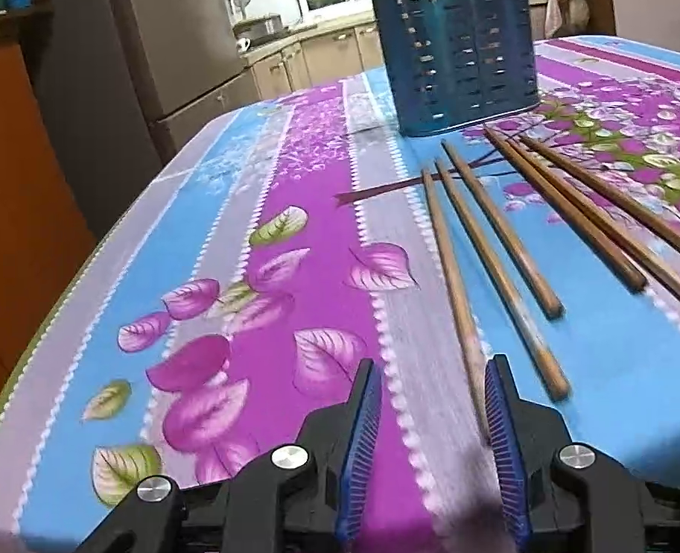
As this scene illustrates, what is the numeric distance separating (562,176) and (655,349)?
161mm

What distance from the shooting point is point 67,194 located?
0.89 m

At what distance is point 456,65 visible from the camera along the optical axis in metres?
0.36

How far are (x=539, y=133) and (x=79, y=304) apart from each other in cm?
39.7

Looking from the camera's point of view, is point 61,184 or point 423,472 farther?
point 61,184

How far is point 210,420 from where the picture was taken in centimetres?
18.6

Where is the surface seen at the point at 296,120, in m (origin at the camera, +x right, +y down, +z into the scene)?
(-0.064, -0.205, 0.587)

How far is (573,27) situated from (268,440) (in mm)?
1782

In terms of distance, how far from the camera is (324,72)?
3070 mm

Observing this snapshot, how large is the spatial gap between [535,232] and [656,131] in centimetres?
18.3

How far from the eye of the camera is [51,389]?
240 mm

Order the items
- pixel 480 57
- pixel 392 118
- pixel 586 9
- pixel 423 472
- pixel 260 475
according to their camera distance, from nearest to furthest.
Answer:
pixel 260 475
pixel 423 472
pixel 480 57
pixel 392 118
pixel 586 9

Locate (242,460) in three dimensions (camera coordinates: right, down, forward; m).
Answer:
(-0.040, 0.070, 0.164)

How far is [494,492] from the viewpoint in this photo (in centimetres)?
12.4

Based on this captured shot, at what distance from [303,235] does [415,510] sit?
204mm

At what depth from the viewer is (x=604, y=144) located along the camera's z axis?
29.2cm

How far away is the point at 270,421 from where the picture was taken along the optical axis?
177 mm

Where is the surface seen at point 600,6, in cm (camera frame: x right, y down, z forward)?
(91.0, -99.5, 126.1)

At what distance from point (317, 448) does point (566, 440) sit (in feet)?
0.17

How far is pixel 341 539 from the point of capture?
69mm

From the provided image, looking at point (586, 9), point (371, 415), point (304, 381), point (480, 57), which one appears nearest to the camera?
point (371, 415)

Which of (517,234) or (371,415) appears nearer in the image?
(371,415)

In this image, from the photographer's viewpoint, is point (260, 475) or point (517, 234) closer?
point (260, 475)
